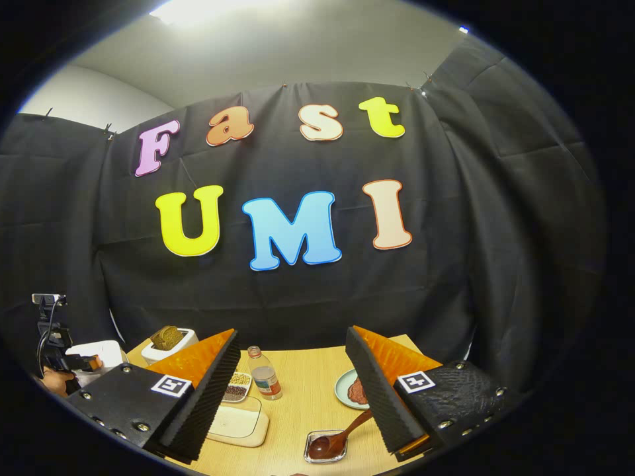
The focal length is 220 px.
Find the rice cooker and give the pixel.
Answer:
[94, 352]

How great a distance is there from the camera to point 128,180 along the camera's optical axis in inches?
27.58

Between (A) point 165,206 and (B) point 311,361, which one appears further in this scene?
(A) point 165,206

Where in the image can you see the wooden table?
(302, 403)

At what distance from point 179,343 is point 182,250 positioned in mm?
450

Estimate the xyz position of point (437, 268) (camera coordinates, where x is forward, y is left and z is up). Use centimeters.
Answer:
(78.1, -50.4, -14.0)

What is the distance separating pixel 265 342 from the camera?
29.95 inches

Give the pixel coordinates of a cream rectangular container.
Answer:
(237, 423)

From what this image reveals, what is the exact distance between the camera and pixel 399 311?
77.1cm

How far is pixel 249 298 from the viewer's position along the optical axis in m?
0.77

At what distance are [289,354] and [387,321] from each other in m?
0.41

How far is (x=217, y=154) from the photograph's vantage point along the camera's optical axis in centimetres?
79.1

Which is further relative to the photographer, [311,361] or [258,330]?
[258,330]

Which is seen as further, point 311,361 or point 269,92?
point 269,92

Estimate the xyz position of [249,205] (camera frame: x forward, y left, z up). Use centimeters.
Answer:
(78.6, 26.2, 14.5)

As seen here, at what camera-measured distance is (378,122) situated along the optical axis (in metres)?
0.84

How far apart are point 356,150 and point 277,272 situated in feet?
2.14

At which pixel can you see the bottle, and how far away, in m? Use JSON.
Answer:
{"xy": [264, 373], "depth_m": 0.397}

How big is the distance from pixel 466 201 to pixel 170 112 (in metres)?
1.58

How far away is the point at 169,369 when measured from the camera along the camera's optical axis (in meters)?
0.07

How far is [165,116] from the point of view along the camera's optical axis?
0.75 m

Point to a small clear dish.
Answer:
[322, 455]
